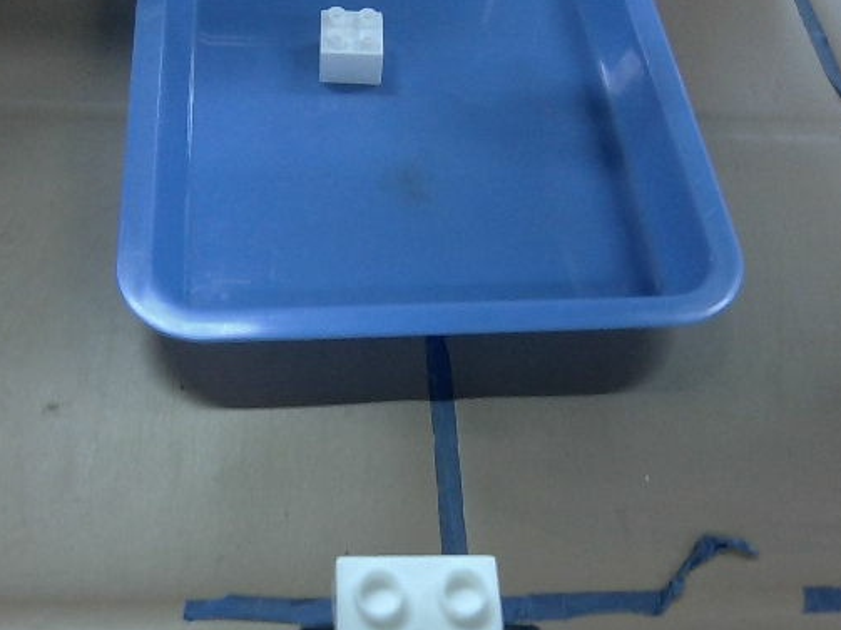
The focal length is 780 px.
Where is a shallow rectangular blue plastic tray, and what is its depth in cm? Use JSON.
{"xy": [519, 186], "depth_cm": 38.4}
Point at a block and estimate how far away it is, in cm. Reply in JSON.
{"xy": [418, 619], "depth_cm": 14.8}
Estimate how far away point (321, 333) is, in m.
0.30
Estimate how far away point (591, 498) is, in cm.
31.4
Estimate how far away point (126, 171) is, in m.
0.34
